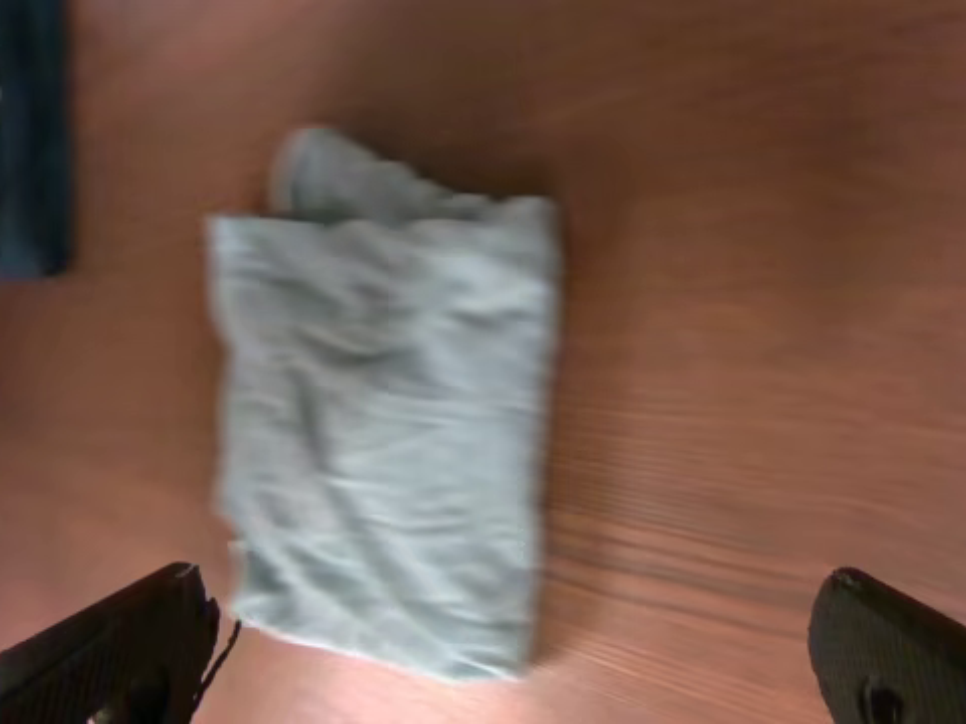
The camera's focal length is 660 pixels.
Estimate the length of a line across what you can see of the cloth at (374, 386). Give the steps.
True size ≈ 22.3 cm
Opposite edges: (356, 654), (390, 164)
Size in the image = √((390 − 356)² + (654 − 164)²) = 491 px
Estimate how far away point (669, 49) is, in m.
0.217
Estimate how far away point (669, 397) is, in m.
0.222
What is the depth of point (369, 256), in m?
0.251
